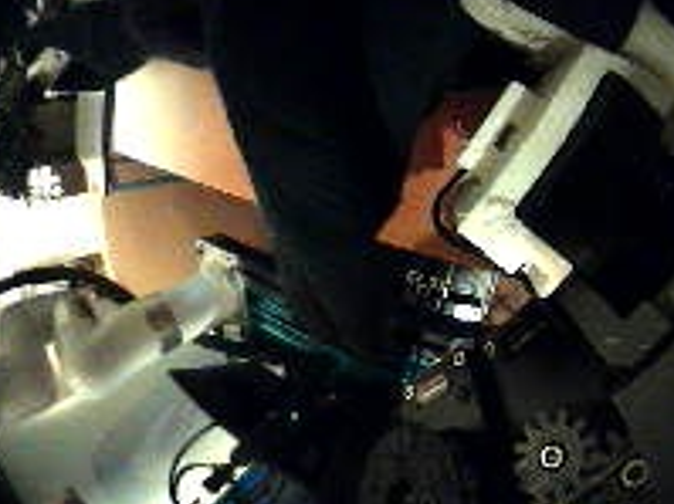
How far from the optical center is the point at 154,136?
0.40 m

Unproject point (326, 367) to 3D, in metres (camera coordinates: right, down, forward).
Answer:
(-0.020, 0.185, 0.405)

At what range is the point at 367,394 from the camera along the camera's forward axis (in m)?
0.38

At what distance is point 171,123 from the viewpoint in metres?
0.35

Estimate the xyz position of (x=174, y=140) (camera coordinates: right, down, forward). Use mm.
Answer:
(-272, -167, 358)

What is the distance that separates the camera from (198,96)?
0.29 metres

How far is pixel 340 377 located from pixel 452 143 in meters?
0.37

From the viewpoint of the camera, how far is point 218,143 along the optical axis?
295 millimetres

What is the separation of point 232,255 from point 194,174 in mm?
146

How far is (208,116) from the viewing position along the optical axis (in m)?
0.29

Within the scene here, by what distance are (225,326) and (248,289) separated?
124 millimetres

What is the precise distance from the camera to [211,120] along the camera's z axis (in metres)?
0.29

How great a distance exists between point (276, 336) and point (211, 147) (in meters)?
0.32

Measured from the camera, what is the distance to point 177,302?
0.38m

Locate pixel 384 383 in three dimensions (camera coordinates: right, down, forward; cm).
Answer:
(6.2, 19.4, 35.3)

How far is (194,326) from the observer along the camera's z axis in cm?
39.2
